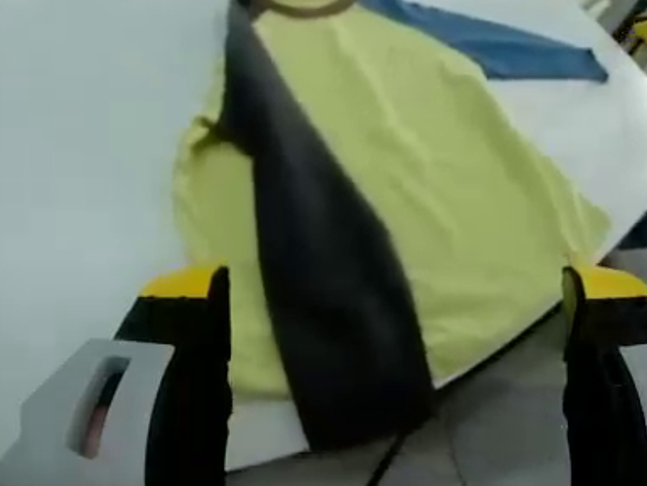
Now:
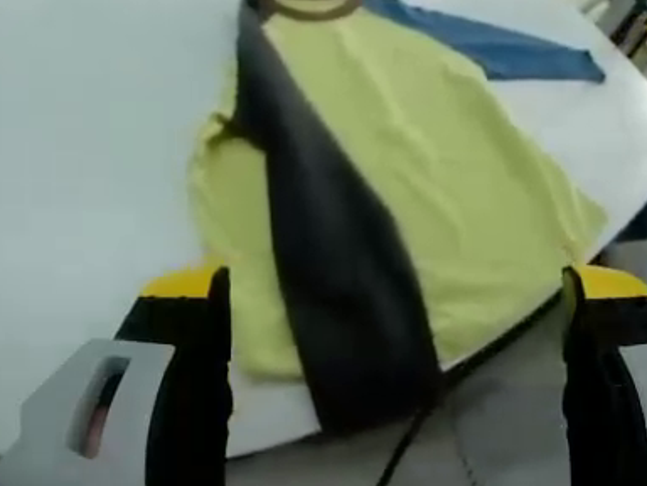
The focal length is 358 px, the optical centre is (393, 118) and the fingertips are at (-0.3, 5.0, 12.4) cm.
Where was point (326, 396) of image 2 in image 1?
[313, 414]
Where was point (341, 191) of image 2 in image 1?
[331, 198]
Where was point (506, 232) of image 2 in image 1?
[504, 239]
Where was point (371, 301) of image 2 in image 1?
[361, 316]
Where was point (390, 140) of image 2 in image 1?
[382, 143]
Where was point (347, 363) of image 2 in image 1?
[337, 379]
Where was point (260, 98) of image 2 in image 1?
[247, 98]
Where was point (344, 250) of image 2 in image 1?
[334, 262]
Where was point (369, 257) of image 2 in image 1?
[360, 269]
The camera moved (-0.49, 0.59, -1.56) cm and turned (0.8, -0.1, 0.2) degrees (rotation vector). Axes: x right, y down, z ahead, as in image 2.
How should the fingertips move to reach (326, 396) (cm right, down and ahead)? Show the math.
In image 1: (313, 414)
Lens distortion: too large to triangulate
Depth by eye ≈ 16.4 cm
Right of the camera ≈ -4.0 cm
Down from the camera ≈ 16.7 cm
Offset = (right, down, depth) - fingertips = (-4.0, 16.7, 16.4) - (-0.3, 5.0, 12.4) = (-3.7, 11.7, 4.0) cm
Between the fingers? no
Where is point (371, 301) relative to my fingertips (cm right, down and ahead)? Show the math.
In image 1: (361, 316)
Lens distortion: too large to triangulate
Depth by eye ≈ 21.4 cm
Right of the camera ≈ -1.5 cm
Down from the camera ≈ 12.1 cm
Offset = (right, down, depth) - fingertips = (-1.5, 12.1, 21.4) - (-0.3, 5.0, 12.4) = (-1.2, 7.1, 9.0) cm
Between the fingers? no
